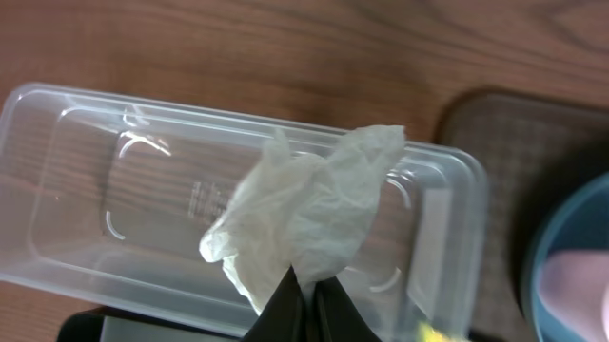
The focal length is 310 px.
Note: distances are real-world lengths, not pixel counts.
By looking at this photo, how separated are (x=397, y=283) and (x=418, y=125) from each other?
14.4 cm

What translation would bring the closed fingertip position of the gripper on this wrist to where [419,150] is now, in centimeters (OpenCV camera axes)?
(7.0, -4.7, 9.6)

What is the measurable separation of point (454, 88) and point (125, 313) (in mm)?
372

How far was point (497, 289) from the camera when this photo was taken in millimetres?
265

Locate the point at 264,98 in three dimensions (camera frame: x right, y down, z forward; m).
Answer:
(-0.041, -0.071, 0.298)

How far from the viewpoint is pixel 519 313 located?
0.262 meters

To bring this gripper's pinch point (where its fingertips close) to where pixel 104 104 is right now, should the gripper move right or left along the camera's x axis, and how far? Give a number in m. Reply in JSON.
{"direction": "left", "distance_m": 0.141}

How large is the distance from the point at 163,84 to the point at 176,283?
0.195 metres

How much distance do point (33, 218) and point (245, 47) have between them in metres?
0.228

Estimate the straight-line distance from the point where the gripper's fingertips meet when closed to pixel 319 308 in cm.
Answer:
2.9

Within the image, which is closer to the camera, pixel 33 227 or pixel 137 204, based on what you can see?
pixel 33 227

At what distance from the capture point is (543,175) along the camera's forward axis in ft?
0.887

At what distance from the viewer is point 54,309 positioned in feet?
0.967

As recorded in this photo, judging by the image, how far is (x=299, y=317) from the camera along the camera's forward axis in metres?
0.065

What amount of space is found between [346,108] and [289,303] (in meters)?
0.243

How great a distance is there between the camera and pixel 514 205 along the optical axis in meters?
0.270

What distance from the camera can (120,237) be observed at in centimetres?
29.6

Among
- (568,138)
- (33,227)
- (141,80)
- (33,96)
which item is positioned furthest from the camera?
(141,80)

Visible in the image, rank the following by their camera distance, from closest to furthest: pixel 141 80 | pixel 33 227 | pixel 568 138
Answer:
pixel 33 227, pixel 568 138, pixel 141 80

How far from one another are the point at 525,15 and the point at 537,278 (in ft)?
0.772

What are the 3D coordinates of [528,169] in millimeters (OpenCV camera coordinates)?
(197, -2, 272)

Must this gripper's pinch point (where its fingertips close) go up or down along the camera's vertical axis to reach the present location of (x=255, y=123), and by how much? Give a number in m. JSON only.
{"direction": "up", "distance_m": 0.065}

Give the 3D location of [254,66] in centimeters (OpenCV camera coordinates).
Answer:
(-5.1, -10.2, 30.2)

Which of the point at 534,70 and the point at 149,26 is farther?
the point at 149,26

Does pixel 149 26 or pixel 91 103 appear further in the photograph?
pixel 149 26

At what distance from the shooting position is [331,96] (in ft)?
0.961

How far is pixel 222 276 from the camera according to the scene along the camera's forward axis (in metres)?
0.286
